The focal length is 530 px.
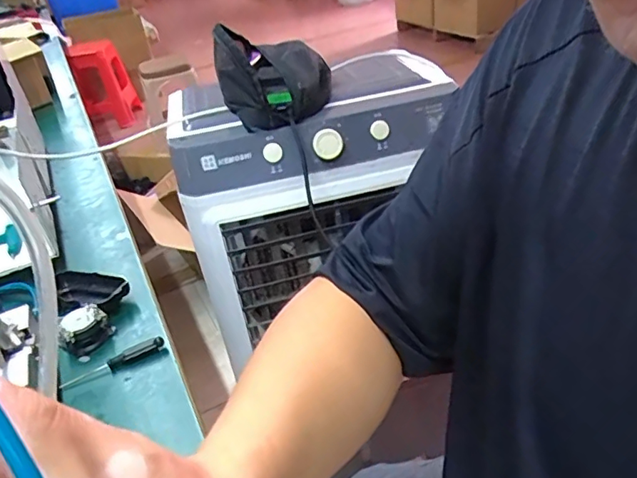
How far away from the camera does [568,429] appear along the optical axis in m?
0.251

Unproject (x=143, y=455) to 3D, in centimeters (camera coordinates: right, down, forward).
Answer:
(-5.6, 6.9, 16.9)

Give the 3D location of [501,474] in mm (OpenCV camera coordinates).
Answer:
(104, 133, 302)

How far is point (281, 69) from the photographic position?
75.0 centimetres

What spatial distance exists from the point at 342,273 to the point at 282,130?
360mm

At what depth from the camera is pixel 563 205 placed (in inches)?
9.57

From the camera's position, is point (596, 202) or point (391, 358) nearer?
point (596, 202)

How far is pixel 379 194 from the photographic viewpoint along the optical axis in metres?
0.757

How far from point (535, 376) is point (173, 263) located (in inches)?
71.45

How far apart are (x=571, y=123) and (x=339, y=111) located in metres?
0.500

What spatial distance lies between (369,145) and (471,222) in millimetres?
435

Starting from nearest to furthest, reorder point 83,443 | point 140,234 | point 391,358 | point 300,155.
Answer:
1. point 83,443
2. point 391,358
3. point 300,155
4. point 140,234

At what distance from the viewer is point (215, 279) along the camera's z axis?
0.791m

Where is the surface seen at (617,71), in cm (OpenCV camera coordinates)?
(13.2, -7.4, 23.5)

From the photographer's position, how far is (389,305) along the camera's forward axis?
359 millimetres

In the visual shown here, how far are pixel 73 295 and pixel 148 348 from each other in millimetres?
166

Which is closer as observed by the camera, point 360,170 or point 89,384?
point 89,384

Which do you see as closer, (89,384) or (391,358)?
(391,358)

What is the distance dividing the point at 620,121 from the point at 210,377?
4.566 feet

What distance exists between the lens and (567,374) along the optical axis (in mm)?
246

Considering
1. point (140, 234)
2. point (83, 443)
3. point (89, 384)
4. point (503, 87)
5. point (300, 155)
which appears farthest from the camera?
point (140, 234)

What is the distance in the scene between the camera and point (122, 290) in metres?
0.634

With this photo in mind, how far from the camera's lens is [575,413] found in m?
0.246
